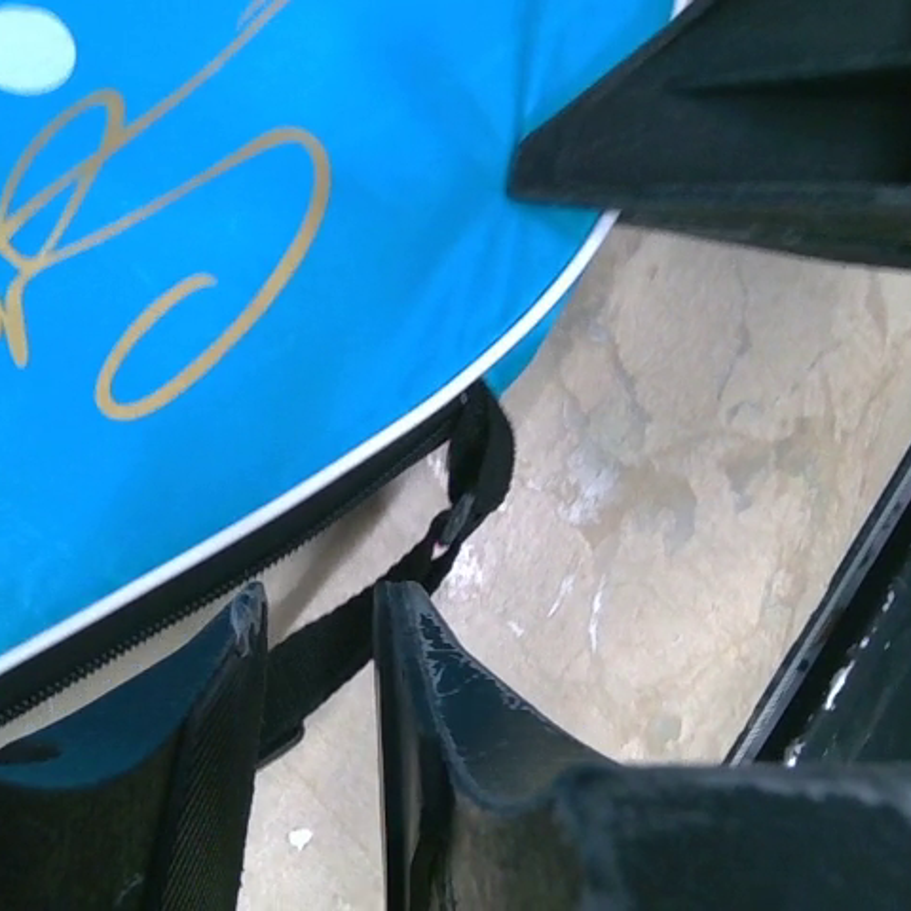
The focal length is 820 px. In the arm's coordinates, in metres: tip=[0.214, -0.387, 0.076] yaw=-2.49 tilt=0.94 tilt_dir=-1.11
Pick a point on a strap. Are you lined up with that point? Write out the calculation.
Strap: pixel (321, 653)
Going straight down, the gripper lands at: (289, 580)
Error right in the picture ≈ 0.008 m
Error up in the picture ≈ -0.017 m
Picture right, in the arm's axes = (cos(yaw), sin(yaw)) = (cos(-2.49), sin(-2.49)) = (-0.795, -0.606)
Picture up, in the arm's axes = (-sin(yaw), cos(yaw)) = (0.606, -0.795)
Move = error right × picture right + error up × picture up = 0.008 × (-0.795, -0.606) + (-0.017) × (0.606, -0.795) = (-0.017, 0.009) m
Target = tip + move = (0.214, -0.387) + (-0.017, 0.009) = (0.197, -0.378) m
Distance to move = √((-0.017)² + 0.009²) = 0.019 m
Lined up (within 0.02 m)? 0.019 < 0.02, so yes
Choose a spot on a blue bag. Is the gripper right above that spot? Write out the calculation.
Blue bag: pixel (42, 274)
Going straight down, the gripper lands at: (289, 580)
Error right in the picture ≈ -0.055 m
Error up in the picture ≈ 0.062 m
Picture right, in the arm's axes = (cos(yaw), sin(yaw)) = (cos(-2.49), sin(-2.49)) = (-0.795, -0.606)
Picture up, in the arm's axes = (-sin(yaw), cos(yaw)) = (0.606, -0.795)
Move = error right × picture right + error up × picture up = -0.055 × (-0.795, -0.606) + 0.062 × (0.606, -0.795) = (0.081, -0.016) m
Target = tip + move = (0.214, -0.387) + (0.081, -0.016) = (0.295, -0.403) m
Distance to move = √(0.081² + (-0.016)²) = 0.083 m
Lined up (within 0.02 m)? 0.083 ≥ 0.02, so no
